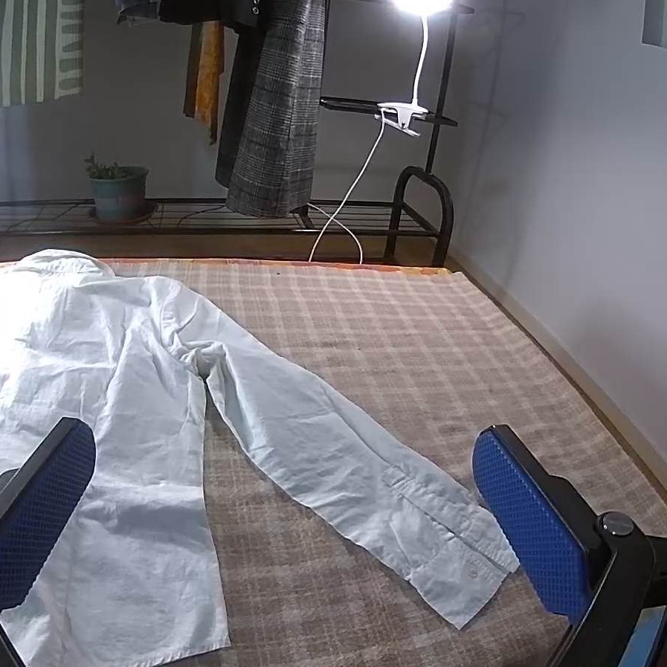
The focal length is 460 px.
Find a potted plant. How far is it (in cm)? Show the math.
Position in the image: (117, 187)
Endpoints: (116, 163), (116, 221)
Span in pixels = 221 - 163 = 58 px
Physical span: about 14.8 cm
Distance from the camera = focal length * physical span / span in pixels = 460 * 14.8 / 58 = 117.4 cm
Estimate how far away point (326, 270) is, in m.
0.76
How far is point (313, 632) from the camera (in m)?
0.23
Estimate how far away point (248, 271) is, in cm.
73.0
